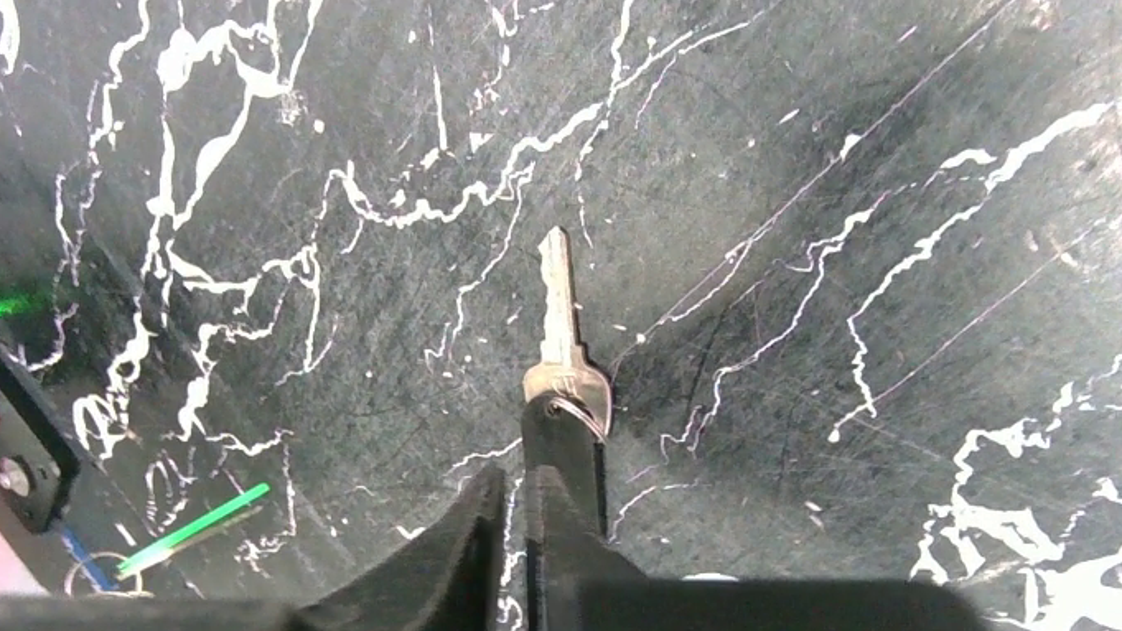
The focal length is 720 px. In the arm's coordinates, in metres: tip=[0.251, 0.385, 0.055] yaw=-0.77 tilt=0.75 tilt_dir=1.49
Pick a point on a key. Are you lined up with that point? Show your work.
Key: at (565, 376)
Going straight down, the gripper lands at: (575, 436)
Gap right in the picture ≈ -0.005 m
Gap up in the picture ≈ 0.013 m
Picture right, in the arm's axes = (cos(yaw), sin(yaw)) = (cos(-0.77), sin(-0.77)) = (0.718, -0.696)
Picture up, in the arm's axes = (-sin(yaw), cos(yaw)) = (0.696, 0.718)
Move = gap right * picture right + gap up * picture up = -0.005 * (0.718, -0.696) + 0.013 * (0.696, 0.718) = (0.005, 0.013) m
New position = tip + move = (0.251, 0.385) + (0.005, 0.013) = (0.256, 0.398) m
Length of the move = sqrt(0.005^2 + 0.013^2) = 0.014 m
Lined up (within 0.02 m)? 0.014 < 0.02, so yes
